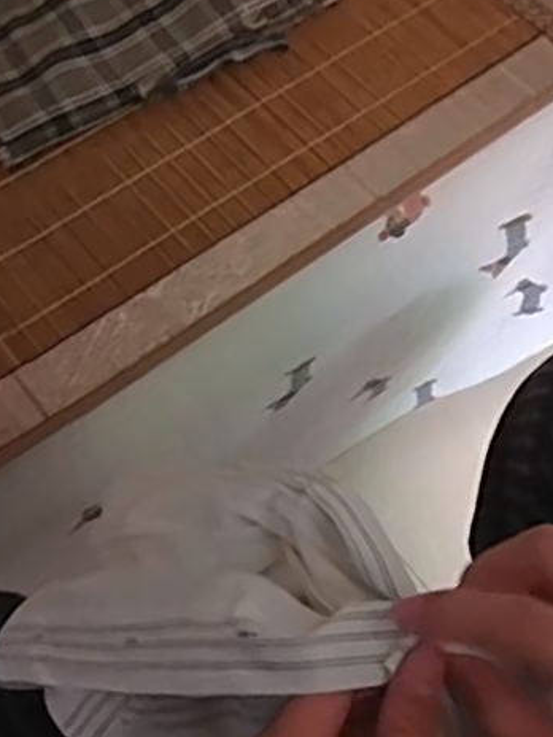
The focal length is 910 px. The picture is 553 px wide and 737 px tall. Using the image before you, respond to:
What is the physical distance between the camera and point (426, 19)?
816 mm

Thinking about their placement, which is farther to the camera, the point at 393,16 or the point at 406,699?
the point at 393,16

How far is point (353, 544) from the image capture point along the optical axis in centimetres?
34.1

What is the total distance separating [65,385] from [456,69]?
43.1 centimetres

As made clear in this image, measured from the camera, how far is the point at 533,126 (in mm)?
774

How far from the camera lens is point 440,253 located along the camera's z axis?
0.802 m

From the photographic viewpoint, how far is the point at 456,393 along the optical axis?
1070 millimetres

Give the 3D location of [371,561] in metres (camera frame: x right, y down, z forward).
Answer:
(0.035, 0.072, 0.337)

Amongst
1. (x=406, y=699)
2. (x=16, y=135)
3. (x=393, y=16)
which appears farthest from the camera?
(x=393, y=16)

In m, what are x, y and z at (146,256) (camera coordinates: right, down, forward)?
(-0.099, -0.085, 0.695)

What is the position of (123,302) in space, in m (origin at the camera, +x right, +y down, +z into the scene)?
(-0.114, -0.049, 0.675)

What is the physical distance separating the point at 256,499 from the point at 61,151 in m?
0.466

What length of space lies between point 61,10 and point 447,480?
65.4cm

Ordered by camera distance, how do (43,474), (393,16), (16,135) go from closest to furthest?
(43,474), (16,135), (393,16)

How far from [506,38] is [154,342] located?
42.3 cm

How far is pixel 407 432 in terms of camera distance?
1.065m

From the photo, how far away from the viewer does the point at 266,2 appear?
0.765m

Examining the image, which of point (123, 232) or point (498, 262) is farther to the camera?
point (498, 262)

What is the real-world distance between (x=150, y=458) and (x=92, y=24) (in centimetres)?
37.6

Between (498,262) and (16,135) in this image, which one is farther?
(498,262)

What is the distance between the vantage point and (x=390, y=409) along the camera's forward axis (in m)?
1.056

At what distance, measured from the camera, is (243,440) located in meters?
0.773

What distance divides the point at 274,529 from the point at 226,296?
33.7 cm
